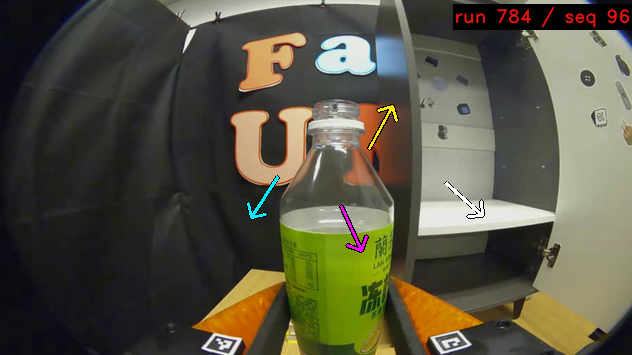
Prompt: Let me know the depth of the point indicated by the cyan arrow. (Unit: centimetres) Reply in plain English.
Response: The camera is separated from the point indicated by the cyan arrow by 80.7 cm.

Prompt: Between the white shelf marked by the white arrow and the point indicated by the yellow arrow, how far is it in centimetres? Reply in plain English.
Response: Going straight from the point indicated by the yellow arrow to the white shelf marked by the white arrow covers 30.6 cm.

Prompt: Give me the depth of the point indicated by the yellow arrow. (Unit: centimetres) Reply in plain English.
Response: The range from the camera to the point indicated by the yellow arrow is 42.8 cm.

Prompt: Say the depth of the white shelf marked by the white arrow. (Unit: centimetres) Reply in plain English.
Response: The white shelf marked by the white arrow has a depth from the camera of 32.4 cm.

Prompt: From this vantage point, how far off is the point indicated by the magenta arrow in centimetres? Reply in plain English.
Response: From where the picture was taken, the point indicated by the magenta arrow is about 9.3 cm away.

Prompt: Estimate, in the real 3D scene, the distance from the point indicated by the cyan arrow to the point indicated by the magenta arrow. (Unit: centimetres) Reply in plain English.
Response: The point indicated by the magenta arrow lies at a distance from the point indicated by the cyan arrow of about 77.2 cm.

